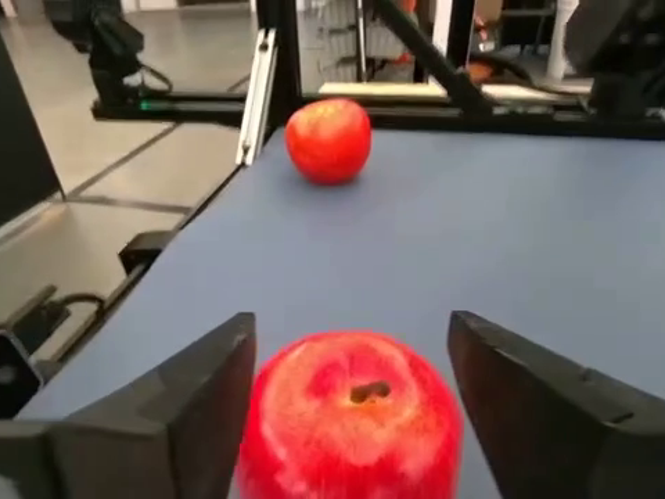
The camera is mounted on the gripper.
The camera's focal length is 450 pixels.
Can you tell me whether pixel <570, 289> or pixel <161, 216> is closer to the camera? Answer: In the depth comparison of pixel <570, 289> and pixel <161, 216>, the closer one is pixel <570, 289>.
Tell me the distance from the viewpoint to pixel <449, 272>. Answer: Relative to the camera, pixel <449, 272> sits at a depth of 29.2cm.
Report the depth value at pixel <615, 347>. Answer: The camera is separated from pixel <615, 347> by 23.7cm.
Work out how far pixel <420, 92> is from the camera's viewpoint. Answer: From the look of it, pixel <420, 92> is 54.1cm from the camera.
